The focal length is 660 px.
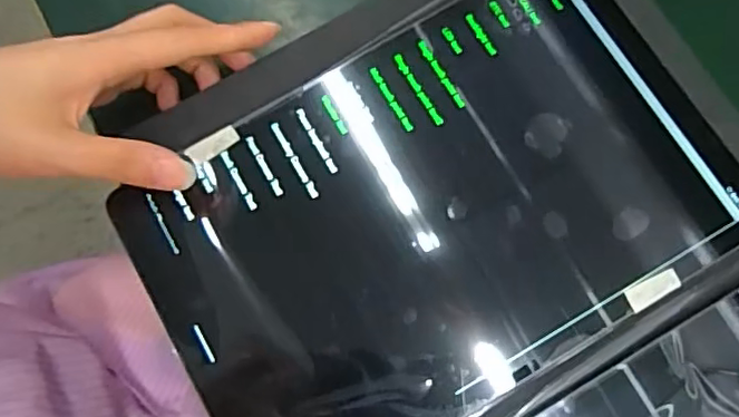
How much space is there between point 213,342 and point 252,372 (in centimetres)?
2.2

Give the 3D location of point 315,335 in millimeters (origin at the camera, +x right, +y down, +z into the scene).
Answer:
(-23, 54, 283)

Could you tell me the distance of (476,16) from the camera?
0.31 metres

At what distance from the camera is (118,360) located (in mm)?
468

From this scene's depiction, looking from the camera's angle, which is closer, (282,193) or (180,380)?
(282,193)

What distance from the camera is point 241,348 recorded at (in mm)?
284

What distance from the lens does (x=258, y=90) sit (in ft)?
1.04

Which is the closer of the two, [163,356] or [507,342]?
[507,342]

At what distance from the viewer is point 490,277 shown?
28.4 centimetres

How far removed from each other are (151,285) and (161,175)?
5.1 centimetres

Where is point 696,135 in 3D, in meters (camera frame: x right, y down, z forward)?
(0.150, -0.033, 0.295)

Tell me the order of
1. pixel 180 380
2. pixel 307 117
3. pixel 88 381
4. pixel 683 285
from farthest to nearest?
1. pixel 180 380
2. pixel 88 381
3. pixel 307 117
4. pixel 683 285

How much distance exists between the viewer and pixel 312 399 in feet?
0.90

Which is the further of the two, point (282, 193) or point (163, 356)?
point (163, 356)

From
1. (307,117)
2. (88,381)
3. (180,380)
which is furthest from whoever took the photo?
(180,380)

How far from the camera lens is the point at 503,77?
1.001 feet

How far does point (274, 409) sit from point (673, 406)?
164 mm

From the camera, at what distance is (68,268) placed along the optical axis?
1.741 feet

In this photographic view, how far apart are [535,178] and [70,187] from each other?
3.301 feet

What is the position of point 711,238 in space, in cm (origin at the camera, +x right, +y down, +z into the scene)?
(14.8, 1.3, 27.7)

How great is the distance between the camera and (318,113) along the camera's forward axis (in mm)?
310

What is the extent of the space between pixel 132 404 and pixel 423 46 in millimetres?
288

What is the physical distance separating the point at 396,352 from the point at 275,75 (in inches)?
5.64
